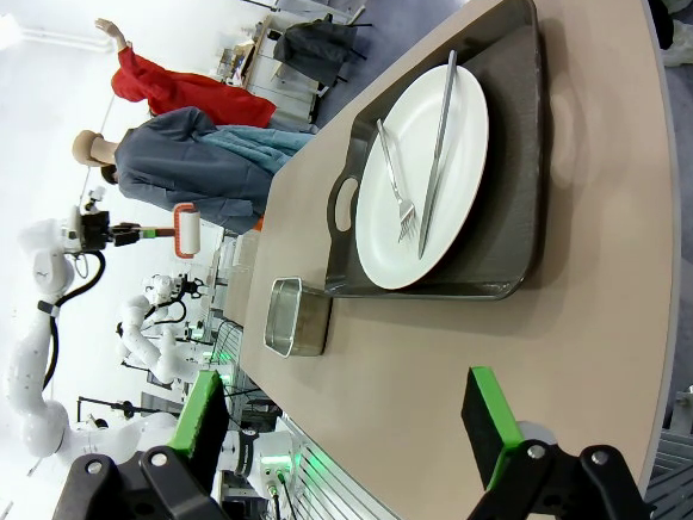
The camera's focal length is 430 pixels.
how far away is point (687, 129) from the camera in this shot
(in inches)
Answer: Approx. 37.1 in
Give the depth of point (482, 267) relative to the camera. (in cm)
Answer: Approx. 36.3 cm
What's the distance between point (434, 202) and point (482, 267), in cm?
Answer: Approx. 9.9 cm
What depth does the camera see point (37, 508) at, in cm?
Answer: Approx. 299.5 cm
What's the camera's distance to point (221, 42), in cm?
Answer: Approx. 430.8 cm
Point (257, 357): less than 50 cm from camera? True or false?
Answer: False
